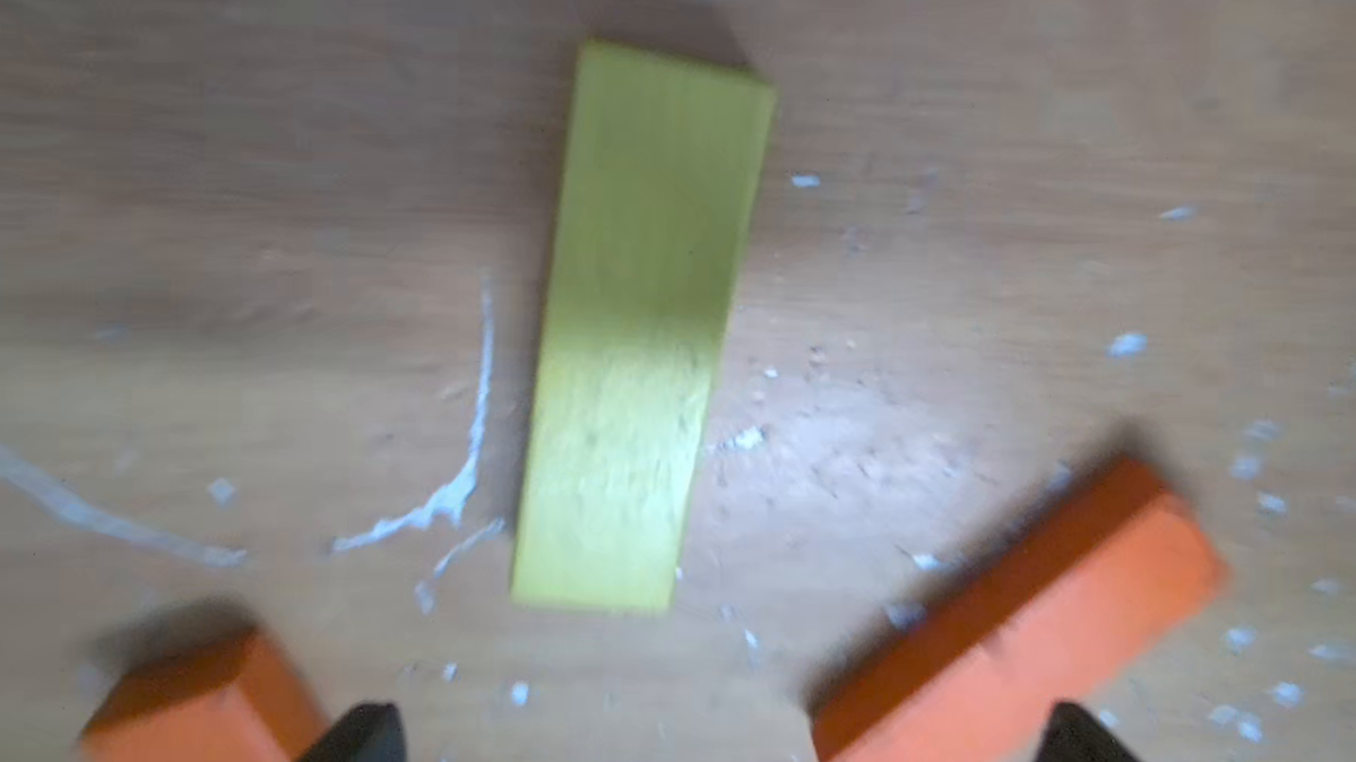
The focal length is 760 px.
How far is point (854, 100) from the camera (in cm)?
12.5
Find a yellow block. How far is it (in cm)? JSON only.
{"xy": [671, 119], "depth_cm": 11.1}
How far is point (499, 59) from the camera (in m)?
0.115
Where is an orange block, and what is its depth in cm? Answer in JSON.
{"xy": [1116, 571], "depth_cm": 15.2}
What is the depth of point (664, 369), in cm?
12.4
